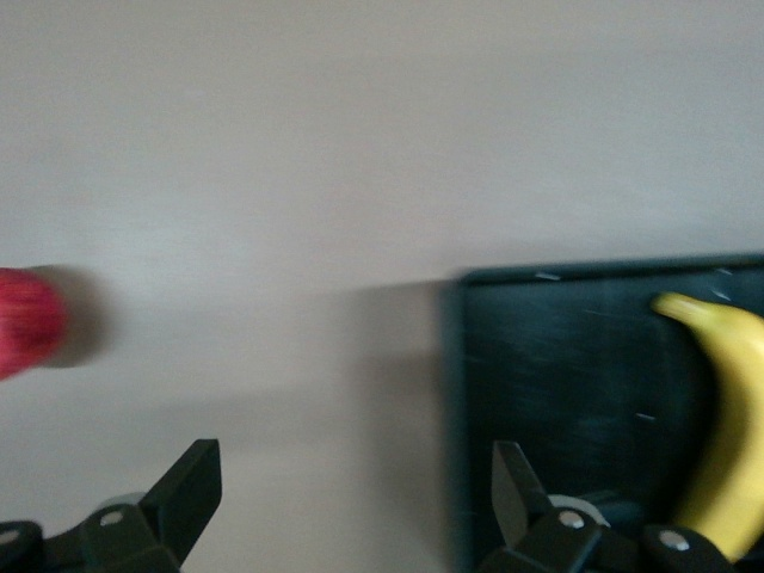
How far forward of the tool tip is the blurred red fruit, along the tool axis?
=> Roughly 0.099 m.
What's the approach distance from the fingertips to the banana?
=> Roughly 0.153 m.
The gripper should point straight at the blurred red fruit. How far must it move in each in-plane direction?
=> Left: 0.195 m / up: 0.036 m.
